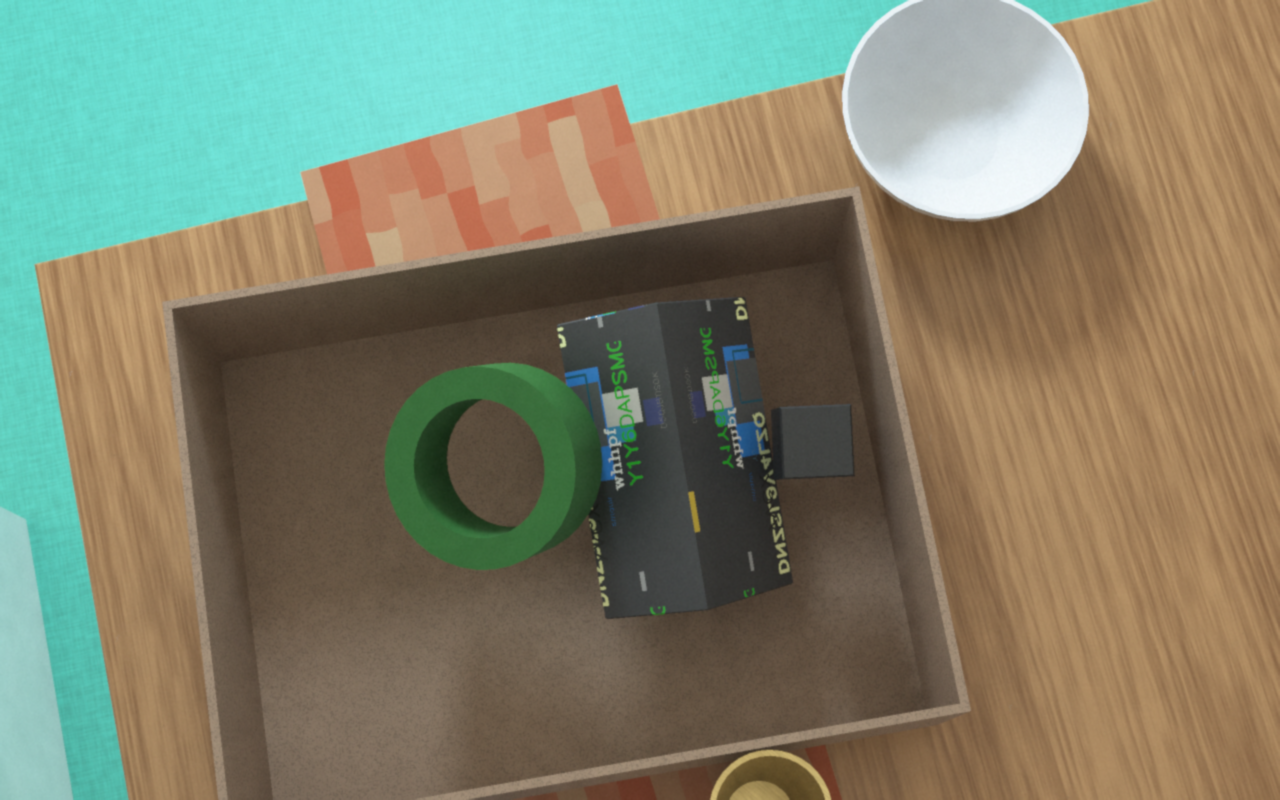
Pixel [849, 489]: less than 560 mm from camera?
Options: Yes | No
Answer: No
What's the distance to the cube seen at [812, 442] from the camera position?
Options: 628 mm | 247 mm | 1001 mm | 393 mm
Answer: 1001 mm
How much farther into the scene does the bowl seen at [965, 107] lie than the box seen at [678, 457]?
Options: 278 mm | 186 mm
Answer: 186 mm
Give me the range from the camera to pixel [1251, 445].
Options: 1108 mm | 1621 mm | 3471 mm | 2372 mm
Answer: 1108 mm
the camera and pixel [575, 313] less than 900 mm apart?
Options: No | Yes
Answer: No
